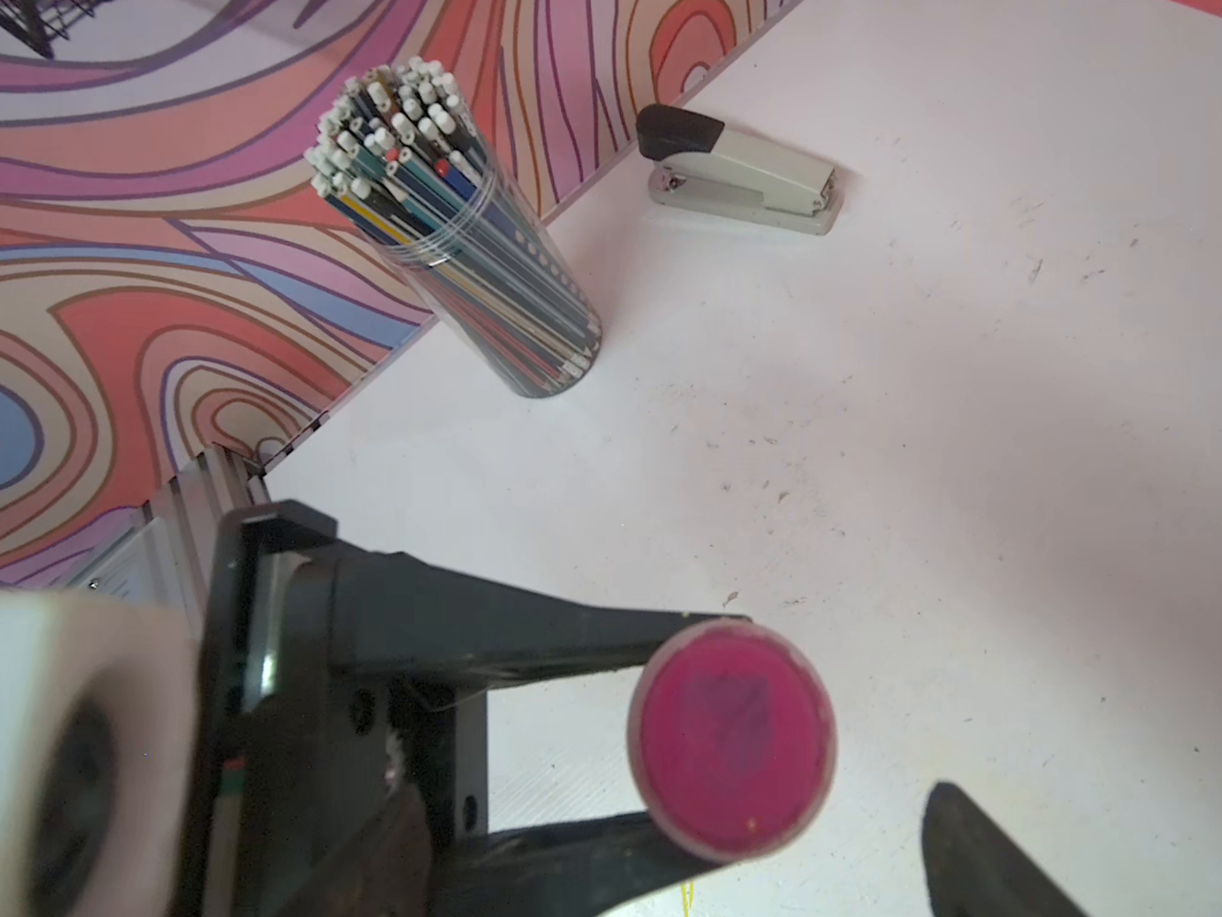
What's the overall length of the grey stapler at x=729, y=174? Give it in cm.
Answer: 14.4 centimeters
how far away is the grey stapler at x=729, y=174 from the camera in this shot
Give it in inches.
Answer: 16.9 inches
